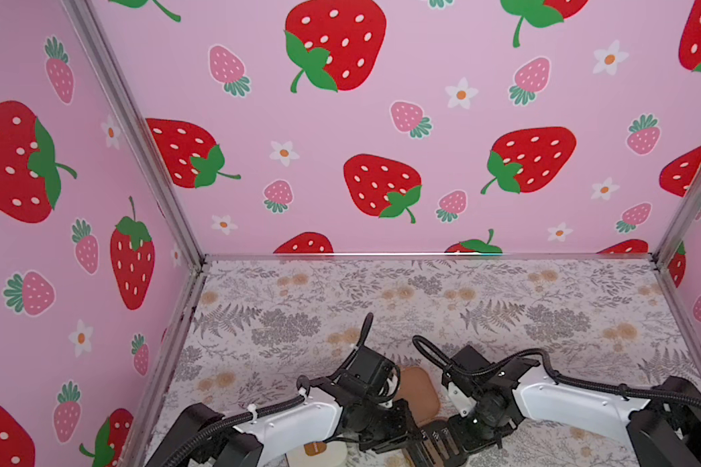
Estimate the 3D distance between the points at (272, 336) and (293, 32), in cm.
59.9
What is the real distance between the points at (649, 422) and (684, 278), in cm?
84.5
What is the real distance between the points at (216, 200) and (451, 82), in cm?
58.9
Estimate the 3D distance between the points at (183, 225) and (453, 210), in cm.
64.2
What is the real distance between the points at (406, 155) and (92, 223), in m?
0.61
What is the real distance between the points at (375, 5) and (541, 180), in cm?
50.3
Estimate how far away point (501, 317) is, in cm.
111.9
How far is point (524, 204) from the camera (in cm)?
114.7
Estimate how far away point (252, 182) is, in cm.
110.3
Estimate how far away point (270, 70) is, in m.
0.92
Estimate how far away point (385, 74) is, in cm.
92.5
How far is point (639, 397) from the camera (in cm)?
53.0
